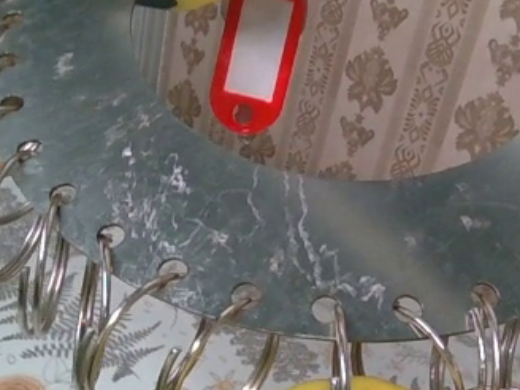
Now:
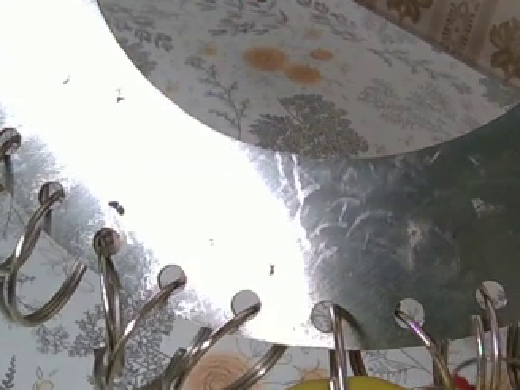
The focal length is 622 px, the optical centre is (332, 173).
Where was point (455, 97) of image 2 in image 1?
hidden
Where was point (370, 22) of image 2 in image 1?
hidden
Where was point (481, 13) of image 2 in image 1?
hidden
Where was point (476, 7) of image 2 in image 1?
hidden
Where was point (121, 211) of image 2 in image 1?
moved
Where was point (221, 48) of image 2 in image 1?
hidden
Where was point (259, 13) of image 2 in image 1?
hidden
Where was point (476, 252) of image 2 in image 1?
moved
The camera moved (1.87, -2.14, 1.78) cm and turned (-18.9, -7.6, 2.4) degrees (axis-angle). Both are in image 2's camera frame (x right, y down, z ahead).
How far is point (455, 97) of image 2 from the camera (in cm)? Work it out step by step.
Match in image 1: hidden, so can't triangulate
Estimated depth ≈ 57.3 cm
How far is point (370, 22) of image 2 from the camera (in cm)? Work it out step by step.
Match in image 1: hidden, so can't triangulate
Estimated depth ≈ 65.3 cm
